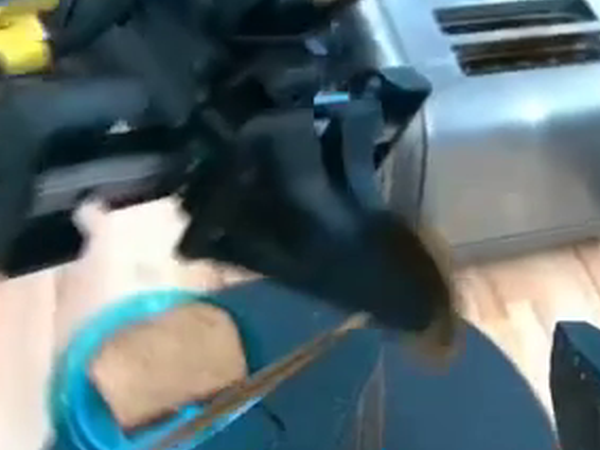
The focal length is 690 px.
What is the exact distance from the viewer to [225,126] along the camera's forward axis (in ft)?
0.702

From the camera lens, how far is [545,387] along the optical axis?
21.08 inches

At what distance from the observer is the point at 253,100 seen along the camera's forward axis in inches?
8.62

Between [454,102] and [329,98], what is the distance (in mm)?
283

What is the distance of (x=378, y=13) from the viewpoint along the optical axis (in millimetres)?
550

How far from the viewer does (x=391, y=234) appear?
0.215 metres

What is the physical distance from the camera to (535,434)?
0.509 meters

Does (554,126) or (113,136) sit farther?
(554,126)

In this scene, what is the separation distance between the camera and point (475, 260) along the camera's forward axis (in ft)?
1.999

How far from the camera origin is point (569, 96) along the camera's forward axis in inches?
19.71

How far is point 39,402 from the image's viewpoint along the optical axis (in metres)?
0.546

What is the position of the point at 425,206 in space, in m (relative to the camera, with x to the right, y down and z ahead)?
(0.101, -0.014, 0.541)

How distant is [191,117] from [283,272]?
0.057m

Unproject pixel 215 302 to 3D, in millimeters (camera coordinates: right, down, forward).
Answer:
(-67, 64, 588)

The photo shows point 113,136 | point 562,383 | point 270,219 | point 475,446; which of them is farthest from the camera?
point 475,446

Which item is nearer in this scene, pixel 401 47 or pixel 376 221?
pixel 376 221

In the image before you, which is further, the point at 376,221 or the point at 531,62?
the point at 531,62

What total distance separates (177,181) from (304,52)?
0.202 ft

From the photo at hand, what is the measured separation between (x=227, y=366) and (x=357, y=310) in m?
0.338

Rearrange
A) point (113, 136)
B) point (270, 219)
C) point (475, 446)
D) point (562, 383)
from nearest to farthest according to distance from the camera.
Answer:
1. point (562, 383)
2. point (113, 136)
3. point (270, 219)
4. point (475, 446)

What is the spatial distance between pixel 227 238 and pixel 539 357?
409mm

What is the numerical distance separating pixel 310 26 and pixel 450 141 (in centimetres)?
28.1

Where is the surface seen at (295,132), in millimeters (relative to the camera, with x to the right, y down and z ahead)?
(0, -28, 211)
